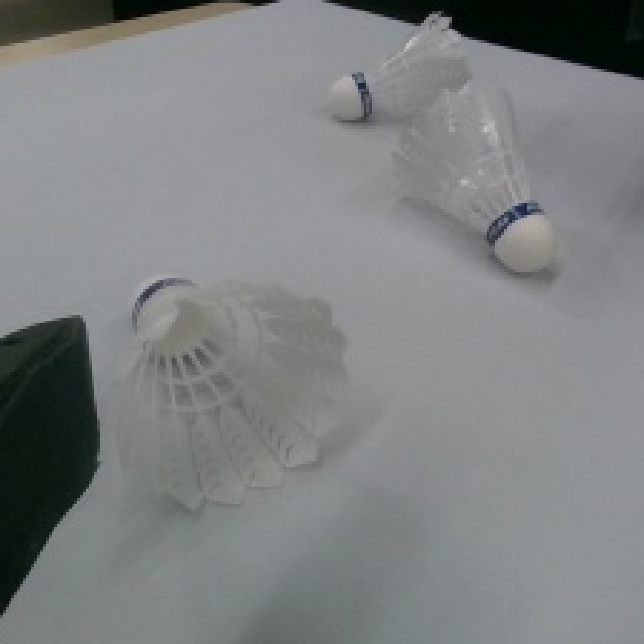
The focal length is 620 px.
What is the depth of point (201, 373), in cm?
20.1
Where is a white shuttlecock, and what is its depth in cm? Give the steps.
Location: (393, 90)
Edges: (346, 119), (459, 40)
Size in the image = sqrt((459 - 346)^2 + (119 - 40)^2) = 138 px
Physical size: about 7.7 cm
Depth = focal length * physical size / size in the image = 620 * 7.7 / 138 = 34.6 cm
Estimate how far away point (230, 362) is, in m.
0.206
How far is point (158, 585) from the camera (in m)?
0.149
